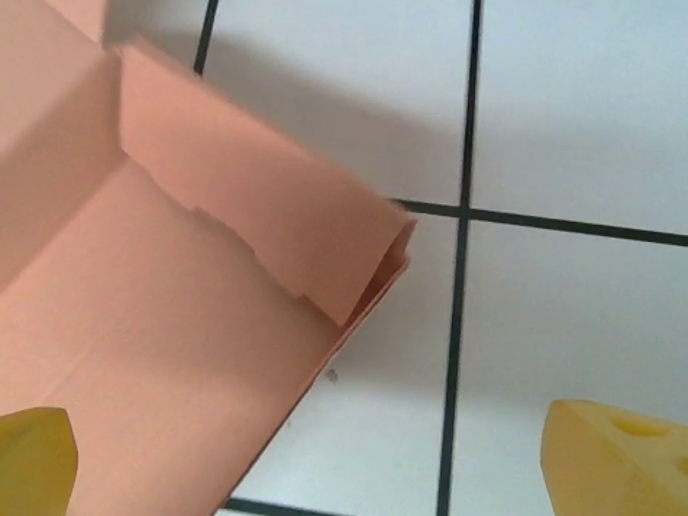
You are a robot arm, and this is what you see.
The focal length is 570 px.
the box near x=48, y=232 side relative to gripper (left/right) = left
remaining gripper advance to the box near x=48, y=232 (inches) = 4
